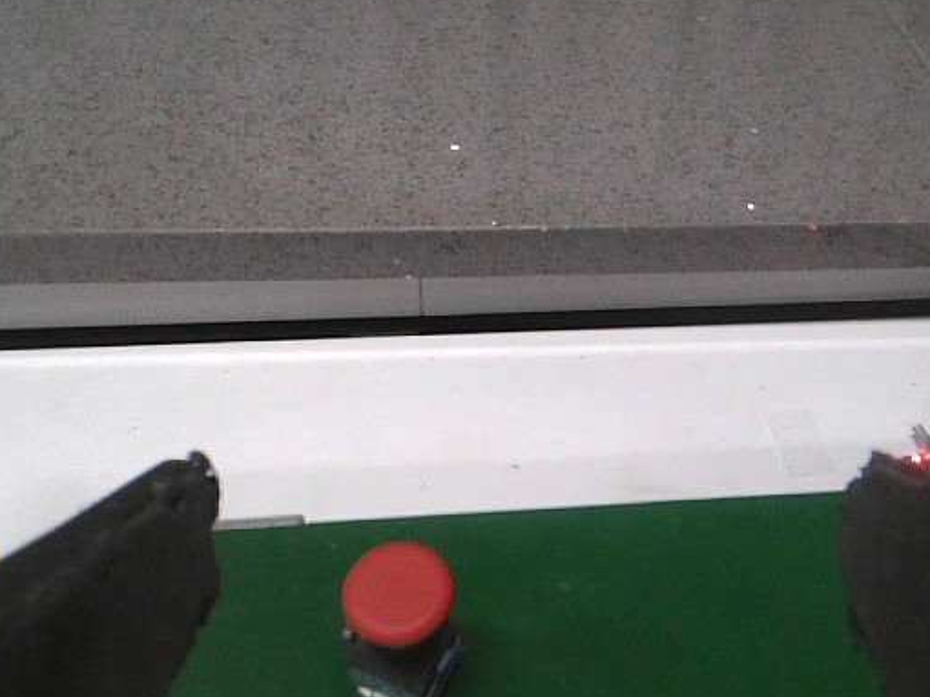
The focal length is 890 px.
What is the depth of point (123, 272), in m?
0.52
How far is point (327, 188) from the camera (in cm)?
53.0
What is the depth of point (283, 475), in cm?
50.1
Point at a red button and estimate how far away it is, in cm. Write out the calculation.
Location: (400, 586)
Opposite edges: (347, 619), (450, 568)
Size in the image = √((450 − 347)² + (619 − 568)²) = 115 px
Real size ≈ 3.7 cm
Distance = focal length × real size ÷ size in the image = 890 × 3.7 ÷ 115 = 28.6 cm
